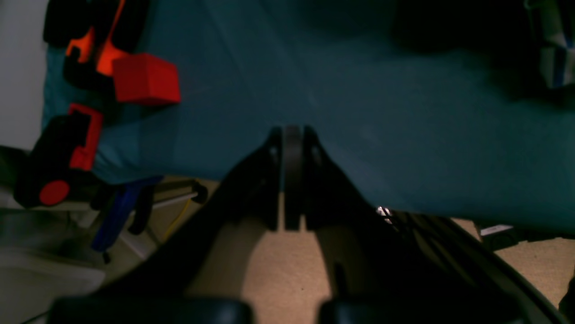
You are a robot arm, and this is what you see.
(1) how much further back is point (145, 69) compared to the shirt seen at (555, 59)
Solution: 3.7 centimeters
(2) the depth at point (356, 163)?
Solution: 16.9 centimeters
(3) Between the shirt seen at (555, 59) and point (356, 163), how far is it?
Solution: 12.1 centimeters
